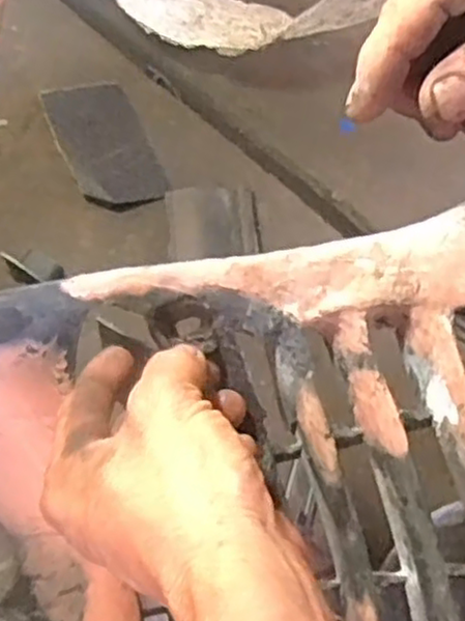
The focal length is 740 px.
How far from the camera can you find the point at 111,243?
1.779ft

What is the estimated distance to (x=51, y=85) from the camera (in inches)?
23.42

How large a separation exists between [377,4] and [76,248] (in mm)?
287

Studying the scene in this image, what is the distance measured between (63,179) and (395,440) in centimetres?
36.3

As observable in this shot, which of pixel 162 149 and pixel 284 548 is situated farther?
pixel 162 149

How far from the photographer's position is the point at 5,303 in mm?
321

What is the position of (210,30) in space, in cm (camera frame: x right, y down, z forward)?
(-1.9, -22.6, 60.1)

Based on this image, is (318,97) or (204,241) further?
(318,97)

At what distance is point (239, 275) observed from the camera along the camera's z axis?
0.310m

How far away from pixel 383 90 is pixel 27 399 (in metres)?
0.208

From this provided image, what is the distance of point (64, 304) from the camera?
0.321m

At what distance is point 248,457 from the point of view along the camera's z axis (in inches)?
9.56

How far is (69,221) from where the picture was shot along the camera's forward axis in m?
0.545

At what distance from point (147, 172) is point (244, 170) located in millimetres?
76

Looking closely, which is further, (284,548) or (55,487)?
(55,487)

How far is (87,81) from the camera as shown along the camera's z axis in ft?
1.959

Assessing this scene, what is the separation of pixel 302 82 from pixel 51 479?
1.501 ft

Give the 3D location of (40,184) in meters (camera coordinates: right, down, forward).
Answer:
(-0.147, -0.097, 0.556)

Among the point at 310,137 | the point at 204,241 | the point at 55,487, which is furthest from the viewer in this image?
the point at 310,137

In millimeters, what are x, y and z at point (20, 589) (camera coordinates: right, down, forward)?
(-110, 144, 369)

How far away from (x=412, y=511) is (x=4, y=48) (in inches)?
20.05

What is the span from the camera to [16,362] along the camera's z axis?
335 mm

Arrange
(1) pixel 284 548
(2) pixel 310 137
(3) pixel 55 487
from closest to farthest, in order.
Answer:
(1) pixel 284 548 < (3) pixel 55 487 < (2) pixel 310 137
